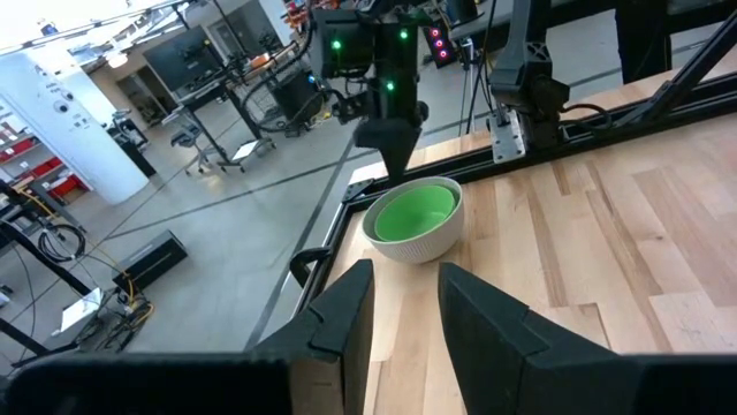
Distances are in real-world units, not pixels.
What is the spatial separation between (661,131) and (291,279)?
2.104 metres

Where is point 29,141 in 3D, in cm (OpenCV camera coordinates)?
(-434.3, -89.2, 468.4)

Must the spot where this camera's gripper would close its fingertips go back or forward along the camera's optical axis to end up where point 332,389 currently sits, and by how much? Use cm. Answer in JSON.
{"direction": "back", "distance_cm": 5.8}

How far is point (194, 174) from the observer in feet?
17.710

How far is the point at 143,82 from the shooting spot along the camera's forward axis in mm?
5450

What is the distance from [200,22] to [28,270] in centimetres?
389.6

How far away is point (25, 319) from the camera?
11.628 ft

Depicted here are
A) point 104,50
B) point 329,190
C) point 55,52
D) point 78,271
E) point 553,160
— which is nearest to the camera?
point 553,160

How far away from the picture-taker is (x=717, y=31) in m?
0.456

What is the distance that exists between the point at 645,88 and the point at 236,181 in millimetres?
4356

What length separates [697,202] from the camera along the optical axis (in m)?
0.409

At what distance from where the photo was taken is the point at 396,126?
1.398ft

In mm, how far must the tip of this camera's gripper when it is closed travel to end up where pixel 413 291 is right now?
400

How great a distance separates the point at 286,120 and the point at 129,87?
8.412 feet

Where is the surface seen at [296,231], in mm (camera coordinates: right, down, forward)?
(-568, 148, 2825)

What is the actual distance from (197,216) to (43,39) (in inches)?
121.72

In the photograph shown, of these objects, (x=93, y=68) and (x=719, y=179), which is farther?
(x=93, y=68)

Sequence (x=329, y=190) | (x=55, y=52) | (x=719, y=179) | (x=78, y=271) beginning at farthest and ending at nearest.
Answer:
1. (x=55, y=52)
2. (x=78, y=271)
3. (x=329, y=190)
4. (x=719, y=179)

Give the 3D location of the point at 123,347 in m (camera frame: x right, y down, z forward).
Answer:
(-1.756, 0.963, 2.616)

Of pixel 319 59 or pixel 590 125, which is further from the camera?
pixel 590 125

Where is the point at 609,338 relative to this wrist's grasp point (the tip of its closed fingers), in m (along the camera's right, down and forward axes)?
(0.209, 0.097, 0.230)

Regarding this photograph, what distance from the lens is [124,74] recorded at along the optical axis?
5323mm

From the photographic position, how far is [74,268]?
12.897 feet

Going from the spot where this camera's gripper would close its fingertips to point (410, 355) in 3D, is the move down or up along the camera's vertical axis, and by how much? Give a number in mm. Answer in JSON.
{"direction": "down", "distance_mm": 144}

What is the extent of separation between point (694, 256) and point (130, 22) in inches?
254.40

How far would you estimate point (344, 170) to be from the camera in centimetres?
331.0

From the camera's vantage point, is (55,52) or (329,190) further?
(55,52)
